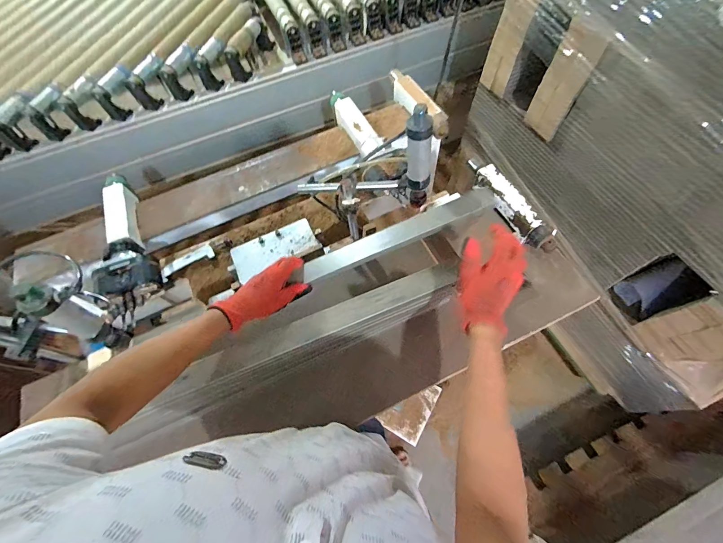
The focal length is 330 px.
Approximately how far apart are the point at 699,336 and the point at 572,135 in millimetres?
659

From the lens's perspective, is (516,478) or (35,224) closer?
(516,478)

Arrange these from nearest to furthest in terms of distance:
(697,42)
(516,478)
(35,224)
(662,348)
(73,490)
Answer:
(73,490), (516,478), (697,42), (662,348), (35,224)

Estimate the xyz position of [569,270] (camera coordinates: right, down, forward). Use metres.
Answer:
(0.477, -0.003, 0.748)

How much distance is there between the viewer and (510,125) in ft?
3.89

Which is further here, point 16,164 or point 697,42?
point 16,164

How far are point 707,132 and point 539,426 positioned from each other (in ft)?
3.91

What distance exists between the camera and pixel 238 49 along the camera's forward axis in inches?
43.77

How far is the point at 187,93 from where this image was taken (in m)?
1.15

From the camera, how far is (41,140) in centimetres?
108.3

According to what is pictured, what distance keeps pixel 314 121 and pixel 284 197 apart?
2.150 feet

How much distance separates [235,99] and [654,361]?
1.73m

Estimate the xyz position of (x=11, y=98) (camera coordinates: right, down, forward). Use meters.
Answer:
(-1.089, -0.538, 1.016)

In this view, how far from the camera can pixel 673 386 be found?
3.388 ft

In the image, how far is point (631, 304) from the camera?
1132mm

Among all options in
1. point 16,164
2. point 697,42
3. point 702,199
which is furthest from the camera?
point 16,164

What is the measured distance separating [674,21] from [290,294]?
3.142ft

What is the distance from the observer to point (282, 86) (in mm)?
1284

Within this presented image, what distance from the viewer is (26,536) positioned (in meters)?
0.18

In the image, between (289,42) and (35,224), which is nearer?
(289,42)

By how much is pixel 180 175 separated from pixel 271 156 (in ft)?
2.08

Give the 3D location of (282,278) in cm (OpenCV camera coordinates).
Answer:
(-14.8, 1.2, 60.8)

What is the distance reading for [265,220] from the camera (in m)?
1.18
